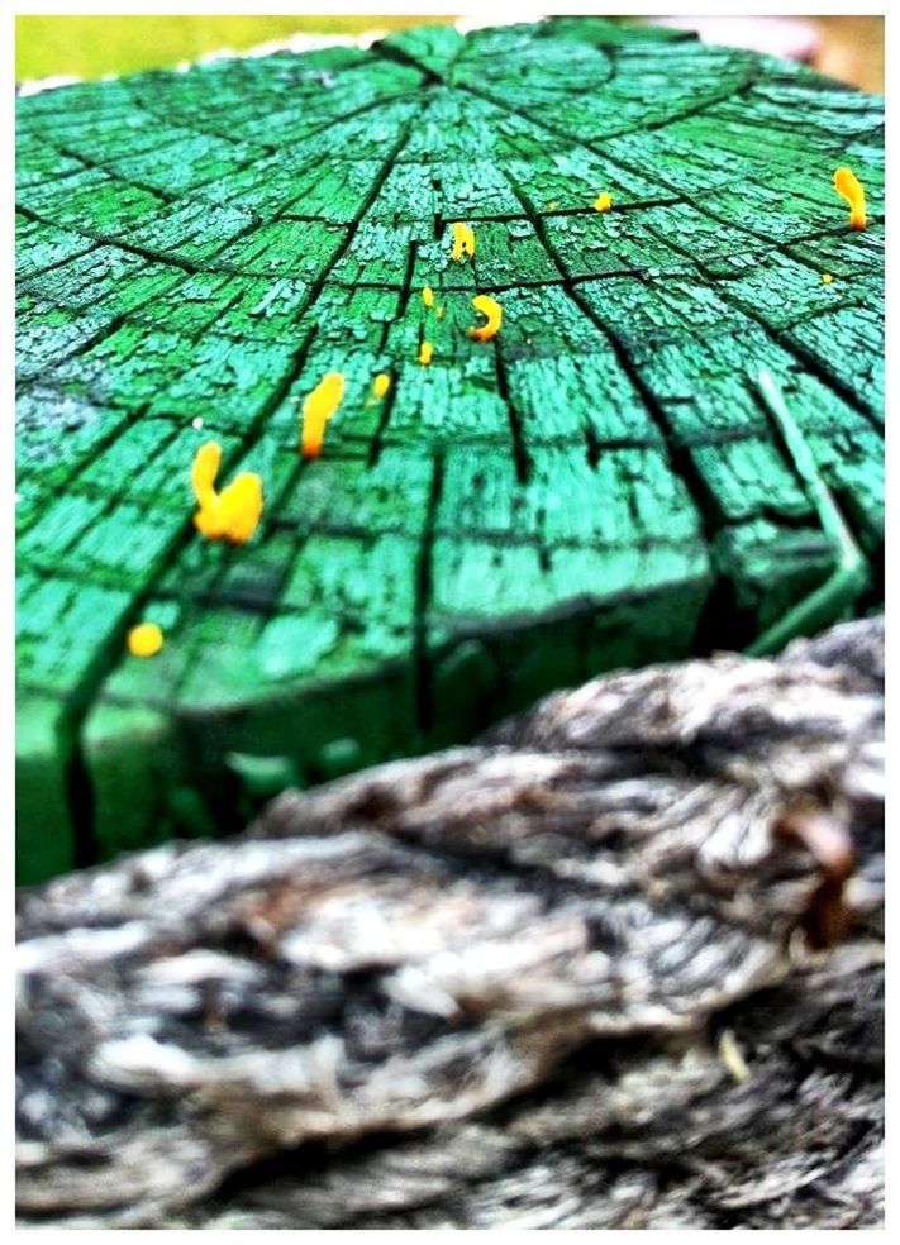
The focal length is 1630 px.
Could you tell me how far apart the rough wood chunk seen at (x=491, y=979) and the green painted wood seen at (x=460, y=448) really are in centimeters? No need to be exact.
6

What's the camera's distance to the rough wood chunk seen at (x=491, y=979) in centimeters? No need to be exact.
16

